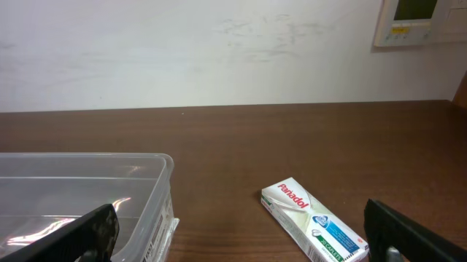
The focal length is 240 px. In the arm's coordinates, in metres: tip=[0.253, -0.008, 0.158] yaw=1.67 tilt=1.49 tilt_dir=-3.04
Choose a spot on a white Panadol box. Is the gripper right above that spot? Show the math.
White Panadol box: pixel (314, 221)
Going straight down, the gripper lands: below the image
Offset right in the image ≈ 0.087 m
Offset up in the image ≈ 0.112 m
Image right, in the arm's axes = (cos(yaw), sin(yaw)) = (cos(1.67), sin(1.67)) = (-0.099, 0.995)
Image up, in the arm's axes = (-sin(yaw), cos(yaw)) = (-0.995, -0.099)
Move = offset right · image right + offset up · image up = 0.087 · (-0.099, 0.995) + 0.112 · (-0.995, -0.099) = (-0.120, 0.075) m
New position = tip + move = (0.253, -0.008) + (-0.120, 0.075) = (0.133, 0.067) m
Distance to move = √((-0.120)² + 0.075²) = 0.142 m
Lined up (within 0.02 m)? 0.142 ≥ 0.02, so no
